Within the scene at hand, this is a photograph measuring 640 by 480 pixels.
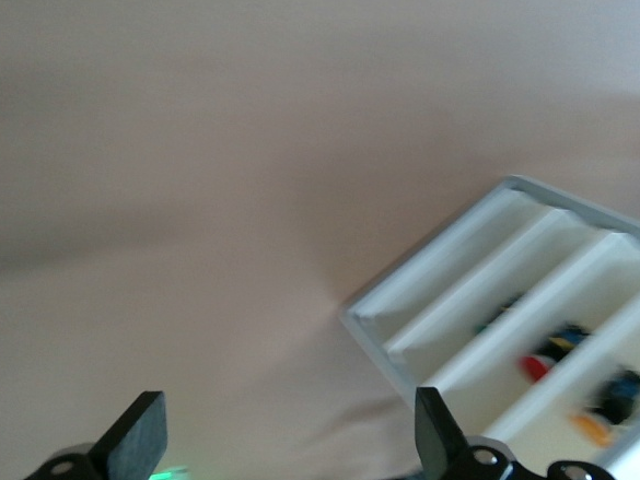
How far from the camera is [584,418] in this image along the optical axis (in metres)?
0.421

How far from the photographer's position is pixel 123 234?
37.4 centimetres

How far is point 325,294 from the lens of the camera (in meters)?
0.511

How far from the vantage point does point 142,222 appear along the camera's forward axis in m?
0.377

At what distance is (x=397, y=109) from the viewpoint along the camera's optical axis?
0.431 metres

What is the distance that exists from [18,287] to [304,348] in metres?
0.316

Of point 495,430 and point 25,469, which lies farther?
point 25,469

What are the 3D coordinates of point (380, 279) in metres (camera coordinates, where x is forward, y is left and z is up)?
(0.529, -0.075, -0.049)

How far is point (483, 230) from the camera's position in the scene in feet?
1.670

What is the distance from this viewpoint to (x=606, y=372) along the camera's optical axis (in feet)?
1.389

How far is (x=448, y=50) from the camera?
1.385 feet

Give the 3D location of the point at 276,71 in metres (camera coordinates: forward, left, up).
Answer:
(0.363, 0.038, 0.145)

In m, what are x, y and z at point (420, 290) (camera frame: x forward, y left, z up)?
(0.507, -0.120, -0.060)

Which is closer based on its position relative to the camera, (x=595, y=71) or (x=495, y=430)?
(x=495, y=430)

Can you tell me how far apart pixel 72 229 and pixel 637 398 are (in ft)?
1.780

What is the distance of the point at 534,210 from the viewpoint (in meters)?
0.487

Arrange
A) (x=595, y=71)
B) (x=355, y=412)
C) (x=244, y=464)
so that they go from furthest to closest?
(x=355, y=412) > (x=244, y=464) > (x=595, y=71)

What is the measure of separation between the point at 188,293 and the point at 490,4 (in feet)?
1.374

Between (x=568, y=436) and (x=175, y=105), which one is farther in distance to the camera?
(x=568, y=436)

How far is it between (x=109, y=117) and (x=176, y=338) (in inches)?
9.32

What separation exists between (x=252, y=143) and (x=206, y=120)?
0.046m

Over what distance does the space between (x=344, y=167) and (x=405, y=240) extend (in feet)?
0.455

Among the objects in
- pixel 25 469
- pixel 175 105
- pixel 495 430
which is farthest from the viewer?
pixel 25 469
